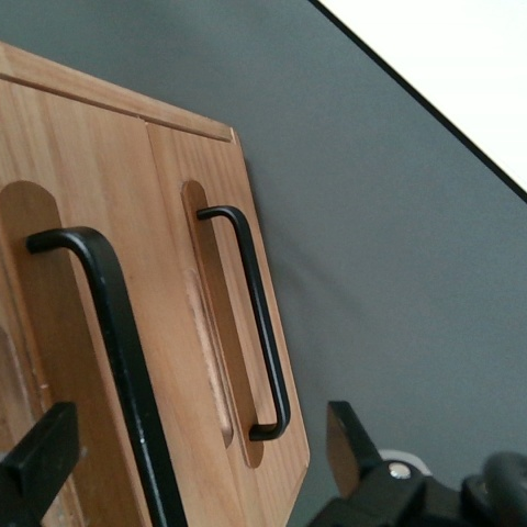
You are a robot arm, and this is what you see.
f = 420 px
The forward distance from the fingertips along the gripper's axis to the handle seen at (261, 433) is 13.4cm.
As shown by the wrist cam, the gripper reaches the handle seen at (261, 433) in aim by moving down.
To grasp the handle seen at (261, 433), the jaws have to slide right.
